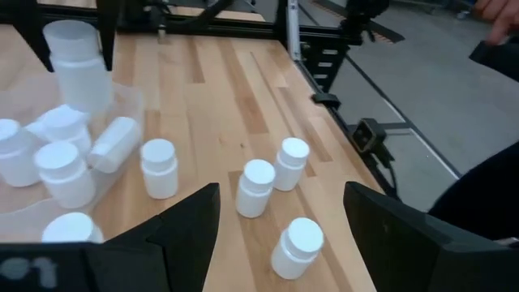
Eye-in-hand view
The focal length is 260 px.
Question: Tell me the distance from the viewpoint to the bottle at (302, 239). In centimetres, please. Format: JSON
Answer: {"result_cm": 24.7}

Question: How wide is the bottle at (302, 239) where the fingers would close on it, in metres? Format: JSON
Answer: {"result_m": 0.037}

